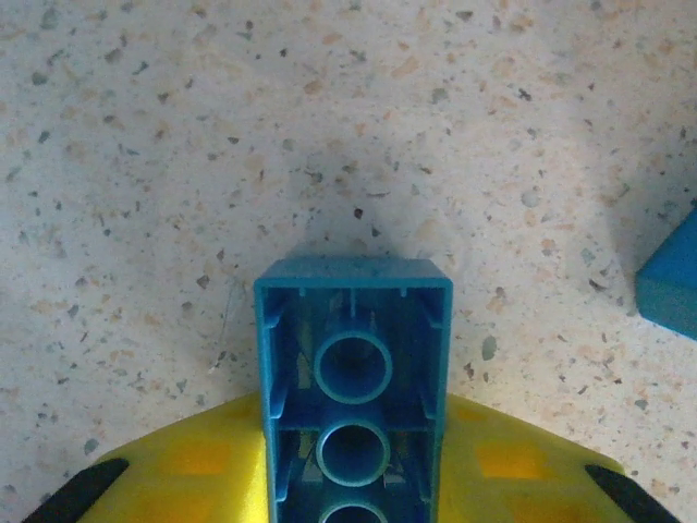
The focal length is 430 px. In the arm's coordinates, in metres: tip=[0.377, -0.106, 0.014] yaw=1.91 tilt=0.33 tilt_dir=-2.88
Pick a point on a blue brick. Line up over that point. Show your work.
Blue brick: at (352, 349)
Going straight down, the gripper lands at: (354, 416)
Gap right in the picture ≈ -0.001 m
Gap up in the picture ≈ 0.016 m
Picture right, in the arm's axes = (cos(yaw), sin(yaw)) = (cos(1.91), sin(1.91)) = (-0.333, 0.943)
Picture up, in the arm's axes = (-sin(yaw), cos(yaw)) = (-0.943, -0.333)
Move = gap right * picture right + gap up * picture up = -0.001 * (-0.333, 0.943) + 0.016 * (-0.943, -0.333) = (-0.015, -0.006) m
New position = tip + move = (0.377, -0.106) + (-0.015, -0.006) = (0.362, -0.112) m
Distance to move = sqrt((-0.015)^2 + (-0.006)^2) = 0.016 m
Already lined up (within 0.02 m)? 0.016 < 0.02, so yes
